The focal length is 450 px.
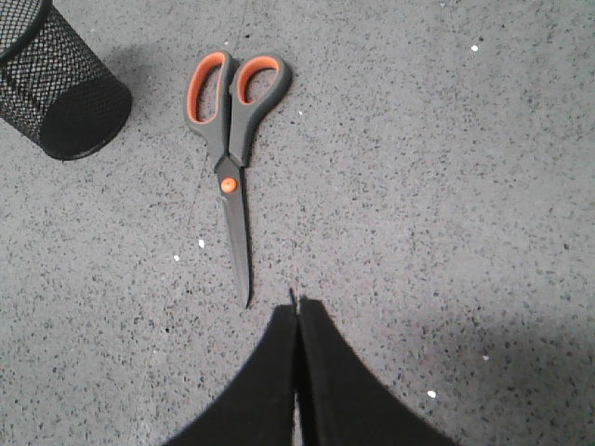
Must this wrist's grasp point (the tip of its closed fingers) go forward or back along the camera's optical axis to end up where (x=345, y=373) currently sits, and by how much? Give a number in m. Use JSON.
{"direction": "back", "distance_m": 0.037}

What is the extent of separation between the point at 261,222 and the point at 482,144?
0.138 meters

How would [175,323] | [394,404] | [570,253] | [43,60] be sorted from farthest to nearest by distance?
1. [43,60]
2. [175,323]
3. [570,253]
4. [394,404]

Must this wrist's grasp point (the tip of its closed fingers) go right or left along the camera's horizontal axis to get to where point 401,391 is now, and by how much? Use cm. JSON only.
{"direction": "right", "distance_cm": 4.7}

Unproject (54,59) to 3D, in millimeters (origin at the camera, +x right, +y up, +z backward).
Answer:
(-161, 101, -300)

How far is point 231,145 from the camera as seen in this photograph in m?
0.302

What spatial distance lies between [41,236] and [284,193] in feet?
0.585

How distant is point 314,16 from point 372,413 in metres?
0.343

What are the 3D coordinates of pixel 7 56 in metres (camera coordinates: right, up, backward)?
(-0.169, 0.091, -0.265)

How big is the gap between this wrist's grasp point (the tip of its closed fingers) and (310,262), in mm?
142

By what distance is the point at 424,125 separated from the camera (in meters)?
0.281

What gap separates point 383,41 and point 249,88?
0.101 metres

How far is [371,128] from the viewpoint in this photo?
29.1cm

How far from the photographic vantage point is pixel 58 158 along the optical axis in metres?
0.351

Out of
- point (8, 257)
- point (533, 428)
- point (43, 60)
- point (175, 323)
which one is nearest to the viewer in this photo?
point (533, 428)

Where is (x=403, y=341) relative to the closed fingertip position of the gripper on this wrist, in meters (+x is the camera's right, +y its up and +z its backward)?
(0.050, -0.032, -0.109)

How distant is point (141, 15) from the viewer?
417 mm

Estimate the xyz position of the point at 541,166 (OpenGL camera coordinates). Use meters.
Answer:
(0.130, 0.025, -0.249)

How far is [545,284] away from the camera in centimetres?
22.1

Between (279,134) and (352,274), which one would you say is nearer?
(352,274)

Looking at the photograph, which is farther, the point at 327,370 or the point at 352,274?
the point at 352,274

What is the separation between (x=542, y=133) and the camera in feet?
0.846

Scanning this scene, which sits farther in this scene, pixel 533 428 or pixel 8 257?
pixel 8 257

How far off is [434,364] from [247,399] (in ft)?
0.549

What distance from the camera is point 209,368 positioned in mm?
246

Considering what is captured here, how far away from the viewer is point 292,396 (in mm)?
75

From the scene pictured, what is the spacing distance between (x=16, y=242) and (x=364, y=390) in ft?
1.079
